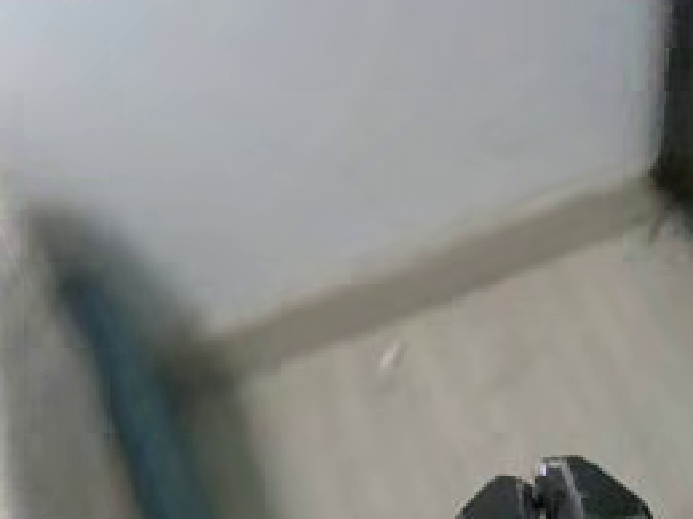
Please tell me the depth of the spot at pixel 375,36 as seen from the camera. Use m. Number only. 0.841
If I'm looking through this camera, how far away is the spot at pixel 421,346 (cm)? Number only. 104.6
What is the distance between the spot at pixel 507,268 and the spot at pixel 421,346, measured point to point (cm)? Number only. 11.3
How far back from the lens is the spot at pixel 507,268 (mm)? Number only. 1066
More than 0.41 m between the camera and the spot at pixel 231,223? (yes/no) Yes.
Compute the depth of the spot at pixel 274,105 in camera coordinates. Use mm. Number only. 854
